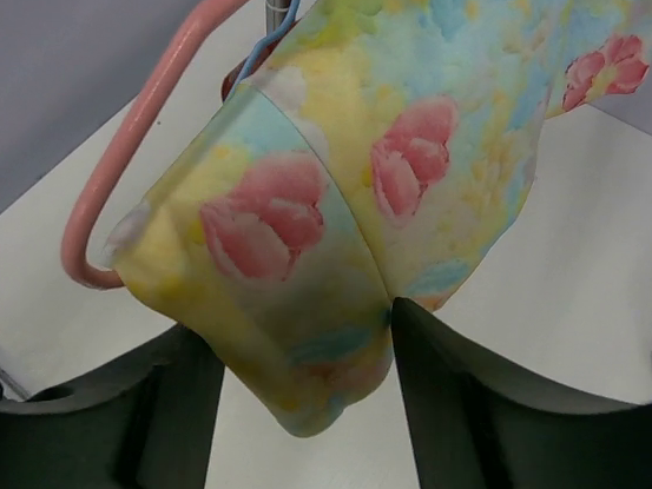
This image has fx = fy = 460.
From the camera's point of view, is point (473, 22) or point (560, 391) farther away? Point (473, 22).
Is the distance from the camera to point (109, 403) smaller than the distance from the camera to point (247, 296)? Yes.
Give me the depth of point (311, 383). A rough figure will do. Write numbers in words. Fourteen centimetres.
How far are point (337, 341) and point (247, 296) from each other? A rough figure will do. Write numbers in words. Three centimetres.
